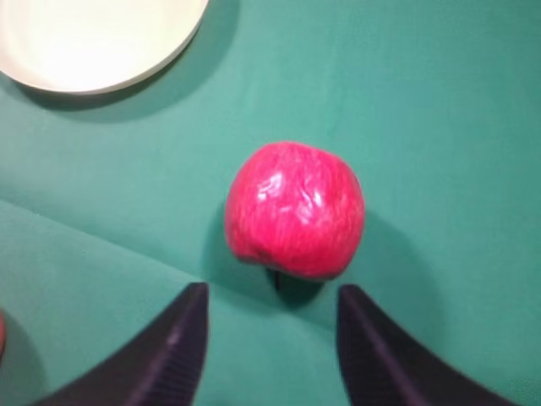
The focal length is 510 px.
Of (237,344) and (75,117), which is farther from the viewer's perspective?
(75,117)

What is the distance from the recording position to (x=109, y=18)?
0.41m

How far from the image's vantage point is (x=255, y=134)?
373 millimetres

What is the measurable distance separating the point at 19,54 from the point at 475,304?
1.195ft

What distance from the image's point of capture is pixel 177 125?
378 mm

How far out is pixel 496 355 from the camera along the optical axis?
0.33 metres

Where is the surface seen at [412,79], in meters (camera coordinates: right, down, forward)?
(0.110, -0.101, 0.379)

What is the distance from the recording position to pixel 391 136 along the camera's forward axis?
36.8 cm

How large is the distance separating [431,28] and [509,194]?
0.14 meters

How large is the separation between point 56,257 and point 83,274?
0.076ft

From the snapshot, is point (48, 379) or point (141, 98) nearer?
point (48, 379)

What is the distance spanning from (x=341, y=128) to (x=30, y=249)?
23.4 cm

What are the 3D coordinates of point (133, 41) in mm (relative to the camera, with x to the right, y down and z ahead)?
(-97, -133, 392)

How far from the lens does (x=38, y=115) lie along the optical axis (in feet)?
1.26

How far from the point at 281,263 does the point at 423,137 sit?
6.93 inches

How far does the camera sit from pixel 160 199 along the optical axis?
14.27 inches

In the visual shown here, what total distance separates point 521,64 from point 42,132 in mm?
355

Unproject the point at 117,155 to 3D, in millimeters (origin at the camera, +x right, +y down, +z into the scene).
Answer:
(-104, -45, 374)

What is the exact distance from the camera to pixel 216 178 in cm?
36.5

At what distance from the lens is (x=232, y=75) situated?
1.272ft

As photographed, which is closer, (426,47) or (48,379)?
(48,379)
